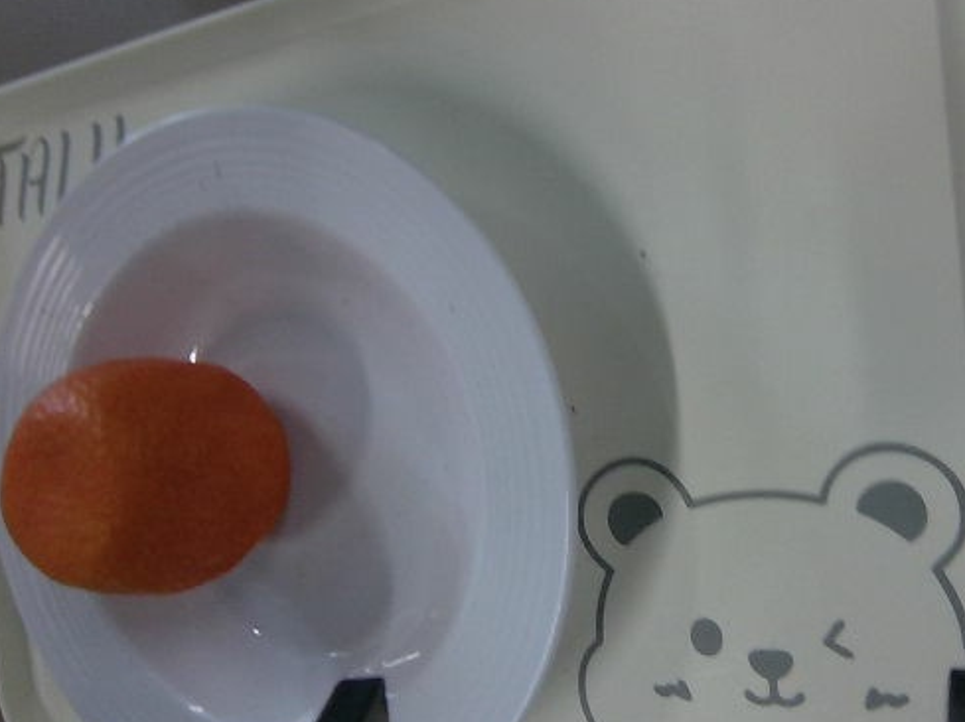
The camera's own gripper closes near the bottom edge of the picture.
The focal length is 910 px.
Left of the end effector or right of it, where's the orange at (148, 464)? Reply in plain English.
For the orange at (148, 464), it's left.
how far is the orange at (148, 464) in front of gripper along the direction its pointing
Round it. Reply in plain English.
The orange at (148, 464): 3 inches.
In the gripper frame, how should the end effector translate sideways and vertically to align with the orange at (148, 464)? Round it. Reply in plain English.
It's 5 inches left and 1 inch up.
